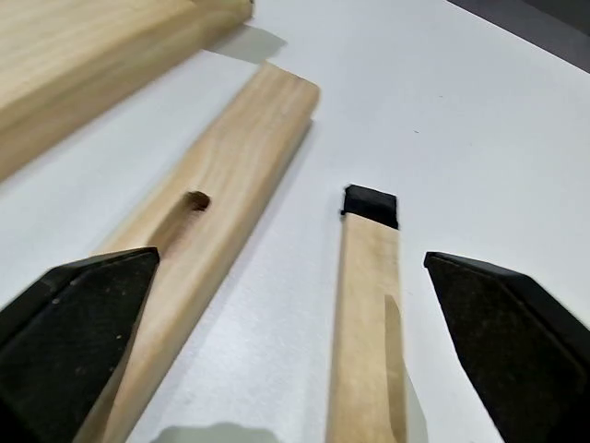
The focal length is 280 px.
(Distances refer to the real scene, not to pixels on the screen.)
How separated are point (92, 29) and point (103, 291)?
6.03 inches

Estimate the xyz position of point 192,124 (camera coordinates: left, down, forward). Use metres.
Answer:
(0.055, -0.061, 0.151)

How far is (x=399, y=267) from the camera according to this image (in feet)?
0.400

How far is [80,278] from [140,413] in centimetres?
5.1

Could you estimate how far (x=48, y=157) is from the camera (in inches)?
4.89

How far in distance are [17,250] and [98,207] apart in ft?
0.101

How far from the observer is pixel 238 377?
9.9cm

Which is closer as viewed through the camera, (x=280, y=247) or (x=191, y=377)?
(x=191, y=377)

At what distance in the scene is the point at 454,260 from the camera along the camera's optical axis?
0.084m

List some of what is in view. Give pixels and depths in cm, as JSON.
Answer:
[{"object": "thin loose crossbar", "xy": [369, 277], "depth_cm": 11.8}]

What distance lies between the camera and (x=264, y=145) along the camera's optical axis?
0.135 meters

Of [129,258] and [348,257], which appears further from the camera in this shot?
[348,257]

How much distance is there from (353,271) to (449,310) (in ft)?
0.132

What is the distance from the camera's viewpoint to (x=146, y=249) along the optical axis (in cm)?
9.3

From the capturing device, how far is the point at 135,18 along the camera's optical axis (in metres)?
0.157

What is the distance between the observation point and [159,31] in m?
0.162

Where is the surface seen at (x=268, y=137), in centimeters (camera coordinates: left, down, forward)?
(1.2, -4.9, 13.8)
